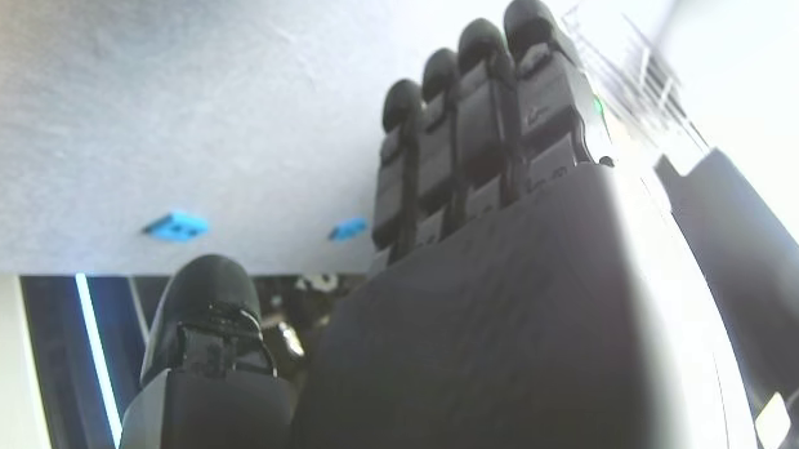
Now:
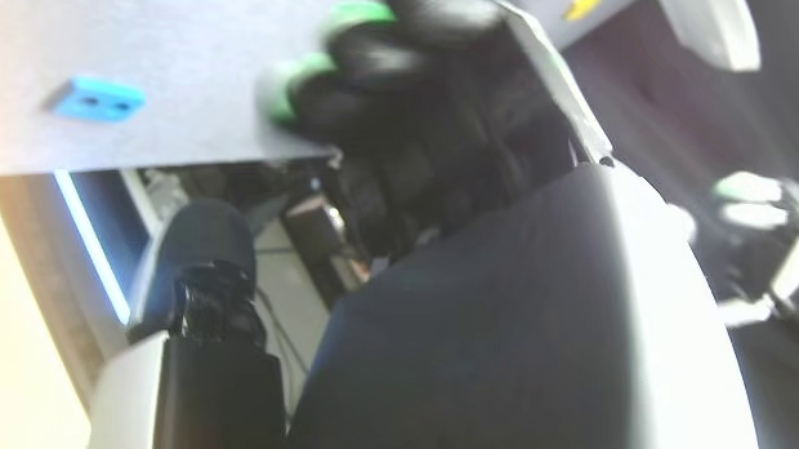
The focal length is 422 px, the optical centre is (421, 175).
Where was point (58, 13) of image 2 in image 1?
[188, 177]
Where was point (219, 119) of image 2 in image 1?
[246, 242]
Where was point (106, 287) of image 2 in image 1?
[101, 382]
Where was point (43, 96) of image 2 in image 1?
[148, 223]
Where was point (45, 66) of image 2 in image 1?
[161, 205]
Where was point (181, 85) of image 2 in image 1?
[233, 219]
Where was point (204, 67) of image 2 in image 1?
[253, 208]
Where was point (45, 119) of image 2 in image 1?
[140, 237]
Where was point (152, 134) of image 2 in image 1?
[197, 251]
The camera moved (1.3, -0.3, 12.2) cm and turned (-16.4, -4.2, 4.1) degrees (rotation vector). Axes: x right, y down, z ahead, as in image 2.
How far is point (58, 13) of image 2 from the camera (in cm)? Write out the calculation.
In image 1: (188, 177)
Lens distortion: small
With the camera's turn undone = (188, 177) rotated by (16.4, 4.2, -4.1) degrees = (216, 71)
Disparity in x = 216 - 58 = 158 px
Pixels from centre = 216 - 421 = -205 px
Depth = (focal length * move right - pixels from centre * move ahead) / disparity = (422 * 1.3 - (-205) * 12.2) / 158 = (548.6 - (-2501)) / 158 = 3049.6 / 158 = 19.3 cm
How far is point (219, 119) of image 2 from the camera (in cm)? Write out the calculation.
In image 1: (246, 242)
Lens distortion: small
With the camera's turn undone = (246, 242) rotated by (16.4, 4.2, -4.1) degrees = (283, 131)
Disparity in x = 283 - 219 = 64 px
Pixels from centre = 283 - 421 = -138 px
Depth = (focal length * move right - pixels from centre * move ahead) / disparity = (422 * 1.3 - (-138) * 12.2) / 64 = (548.6 - (-1683.6)) / 64 = 2232.2 / 64 = 34.9 cm
